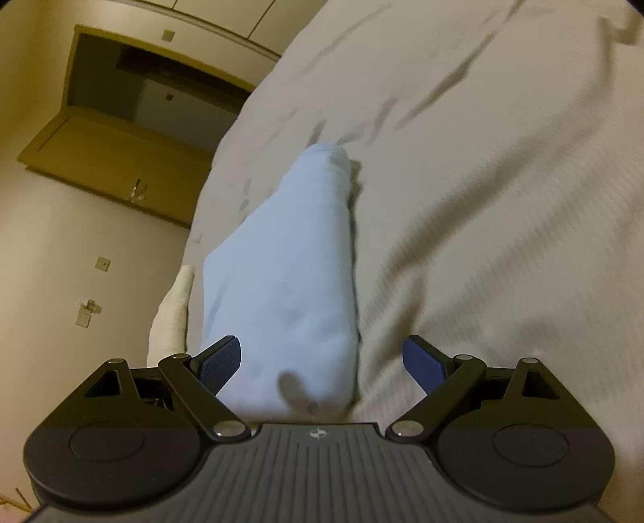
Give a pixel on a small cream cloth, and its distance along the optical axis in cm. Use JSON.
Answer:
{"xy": [171, 309], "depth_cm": 76.3}

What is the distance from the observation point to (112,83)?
6.872 ft

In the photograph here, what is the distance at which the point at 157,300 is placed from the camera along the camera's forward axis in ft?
5.524

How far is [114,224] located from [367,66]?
6.493ft

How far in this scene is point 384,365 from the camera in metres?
0.150

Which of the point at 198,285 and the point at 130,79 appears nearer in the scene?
the point at 198,285

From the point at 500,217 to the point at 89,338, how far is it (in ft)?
6.180

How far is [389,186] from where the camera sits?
22.0 cm

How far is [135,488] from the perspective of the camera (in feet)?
0.111

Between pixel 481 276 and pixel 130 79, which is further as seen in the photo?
pixel 130 79

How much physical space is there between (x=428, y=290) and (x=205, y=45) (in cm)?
226.5

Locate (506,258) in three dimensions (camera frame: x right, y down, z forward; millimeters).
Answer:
(76, -7, 111)

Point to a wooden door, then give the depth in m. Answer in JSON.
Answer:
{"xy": [120, 161], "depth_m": 1.691}

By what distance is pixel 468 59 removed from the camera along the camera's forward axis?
0.623 feet

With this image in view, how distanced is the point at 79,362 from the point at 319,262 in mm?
1753

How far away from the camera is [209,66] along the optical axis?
1649 mm

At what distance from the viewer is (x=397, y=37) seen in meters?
0.300

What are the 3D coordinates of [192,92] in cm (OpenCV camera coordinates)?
(-146.6, -198.8, 262.2)

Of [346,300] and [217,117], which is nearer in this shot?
[346,300]
